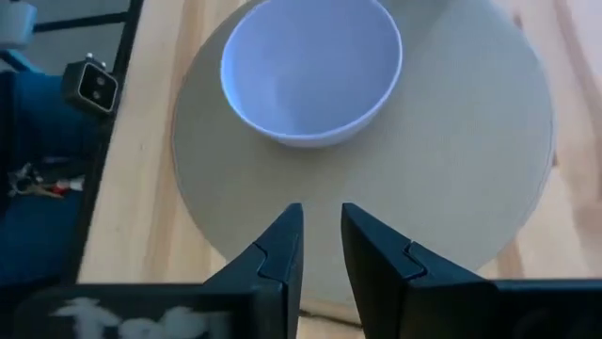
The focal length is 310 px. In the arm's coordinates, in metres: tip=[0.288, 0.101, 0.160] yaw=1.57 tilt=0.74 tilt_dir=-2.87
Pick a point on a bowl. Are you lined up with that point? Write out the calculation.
Bowl: at (312, 56)
Where the gripper would land if lowered vertically: (359, 252)
Gap right in the image: about -0.032 m
Gap up in the image: about 0.190 m
Image right, in the arm's axes = (cos(yaw), sin(yaw)) = (cos(1.57), sin(1.57)) = (0.001, 1.000)
Image up, in the arm's axes = (-sin(yaw), cos(yaw)) = (-1.000, 0.001)
Move = gap right * image right + gap up * image up = -0.032 * (0.001, 1.000) + 0.190 * (-1.000, 0.001) = (-0.190, -0.032) m
Goal = tip + move = (0.288, 0.101) + (-0.190, -0.032) = (0.098, 0.069) m
Length of the move = sqrt((-0.190)^2 + (-0.032)^2) = 0.193 m
Lined up (within 0.02 m)? 0.193 >= 0.02, so no
